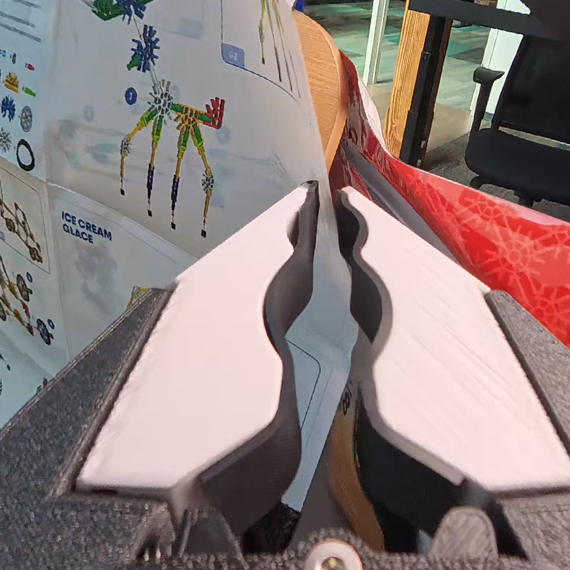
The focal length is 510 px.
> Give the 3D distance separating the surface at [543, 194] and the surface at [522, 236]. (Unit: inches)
65.0 inches
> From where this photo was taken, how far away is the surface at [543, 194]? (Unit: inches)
61.0 inches
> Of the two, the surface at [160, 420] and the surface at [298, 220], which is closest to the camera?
the surface at [160, 420]
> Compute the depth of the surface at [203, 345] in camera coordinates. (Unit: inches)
3.4 inches
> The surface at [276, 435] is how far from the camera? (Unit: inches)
2.9 inches
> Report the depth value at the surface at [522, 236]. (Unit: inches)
5.0 inches
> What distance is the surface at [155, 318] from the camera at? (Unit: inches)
3.7 inches
